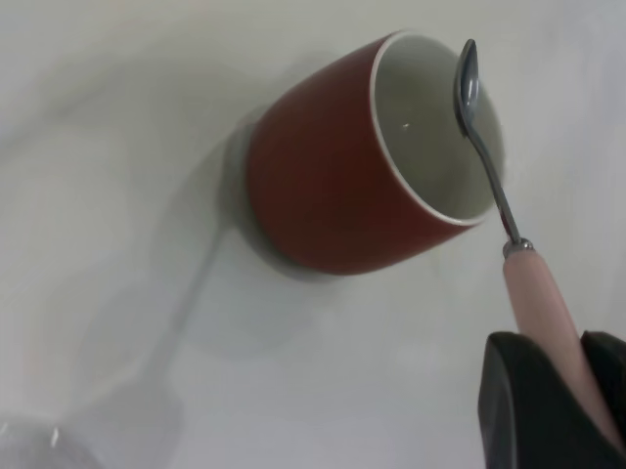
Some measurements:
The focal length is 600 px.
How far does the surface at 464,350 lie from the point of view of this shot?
36.1 centimeters
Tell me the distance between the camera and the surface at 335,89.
23.7 centimeters
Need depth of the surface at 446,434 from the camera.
33.6 centimeters
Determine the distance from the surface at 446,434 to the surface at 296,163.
18.4 centimeters
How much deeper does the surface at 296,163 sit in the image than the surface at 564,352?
12.8 centimeters
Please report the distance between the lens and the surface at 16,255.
22.1 centimeters
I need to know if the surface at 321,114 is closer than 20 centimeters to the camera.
no
